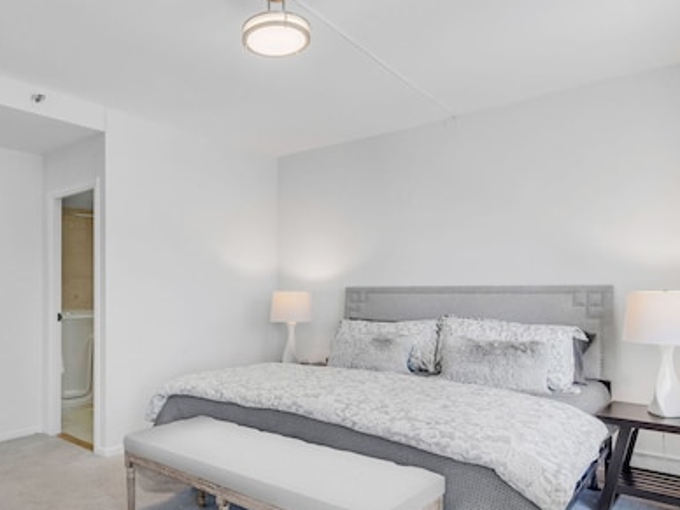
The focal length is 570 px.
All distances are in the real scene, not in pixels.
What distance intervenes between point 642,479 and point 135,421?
3.21m

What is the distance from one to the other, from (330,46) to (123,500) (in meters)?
2.73

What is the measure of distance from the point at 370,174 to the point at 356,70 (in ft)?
4.82

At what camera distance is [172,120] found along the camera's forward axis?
419 centimetres

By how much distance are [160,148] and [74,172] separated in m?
0.68

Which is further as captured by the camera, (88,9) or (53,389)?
(53,389)

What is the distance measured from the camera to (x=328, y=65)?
3.34m

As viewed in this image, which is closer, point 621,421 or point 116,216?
point 621,421

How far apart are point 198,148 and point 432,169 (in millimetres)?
1868

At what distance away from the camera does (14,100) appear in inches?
129

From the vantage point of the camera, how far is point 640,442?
367 centimetres

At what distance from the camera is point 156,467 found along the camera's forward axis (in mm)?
2467

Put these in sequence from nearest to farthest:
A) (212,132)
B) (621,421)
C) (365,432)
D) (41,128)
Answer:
(365,432) < (621,421) < (41,128) < (212,132)

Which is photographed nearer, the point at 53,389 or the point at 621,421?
the point at 621,421

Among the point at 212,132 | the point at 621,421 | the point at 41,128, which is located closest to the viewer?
the point at 621,421

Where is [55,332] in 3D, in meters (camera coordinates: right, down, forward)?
(-2.31, 0.62, 4.30)

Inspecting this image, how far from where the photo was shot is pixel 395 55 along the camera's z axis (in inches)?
128

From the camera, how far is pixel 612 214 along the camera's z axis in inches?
150

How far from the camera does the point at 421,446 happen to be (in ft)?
7.60

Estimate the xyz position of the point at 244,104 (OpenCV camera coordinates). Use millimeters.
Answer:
(-679, -1048, 3947)

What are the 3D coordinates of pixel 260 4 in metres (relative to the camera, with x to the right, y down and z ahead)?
(-0.37, -1.13, 2.59)

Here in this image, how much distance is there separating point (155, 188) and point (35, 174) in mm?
1101

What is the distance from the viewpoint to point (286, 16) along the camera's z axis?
7.76ft
